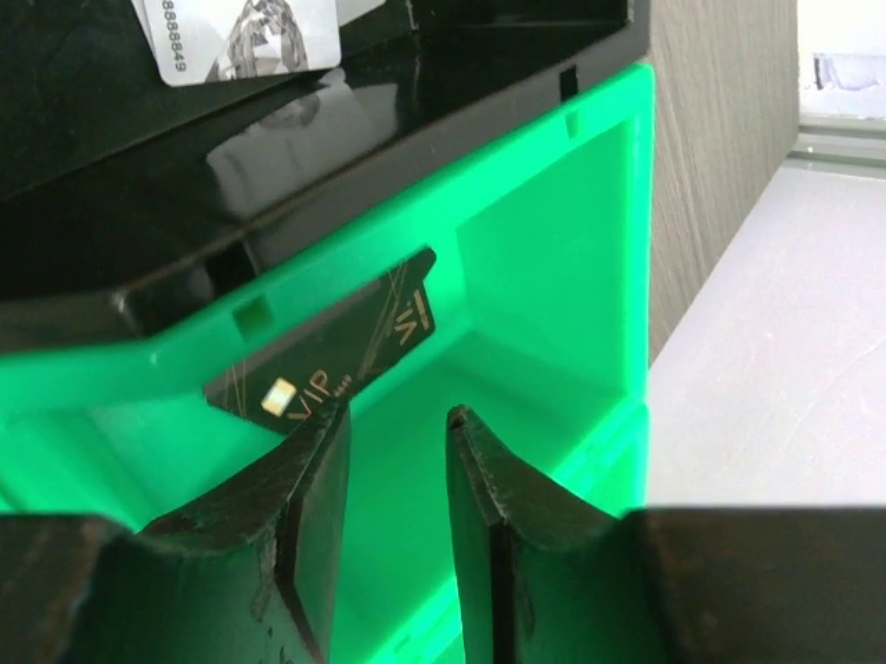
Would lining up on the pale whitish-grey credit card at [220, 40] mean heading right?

No.

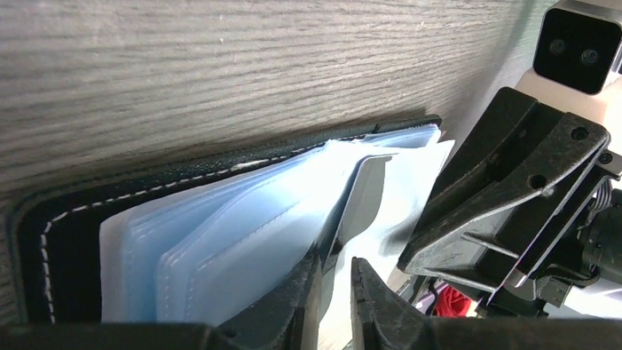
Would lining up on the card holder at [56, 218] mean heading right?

No.

